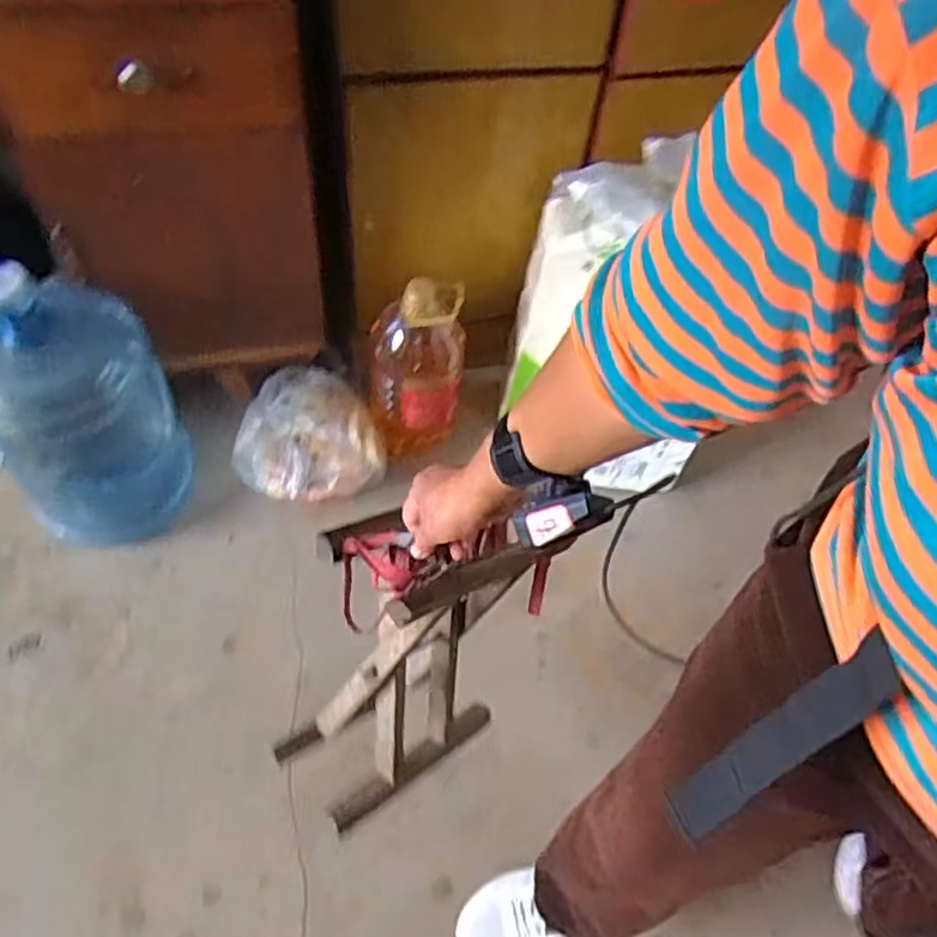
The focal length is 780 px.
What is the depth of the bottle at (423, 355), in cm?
127.2
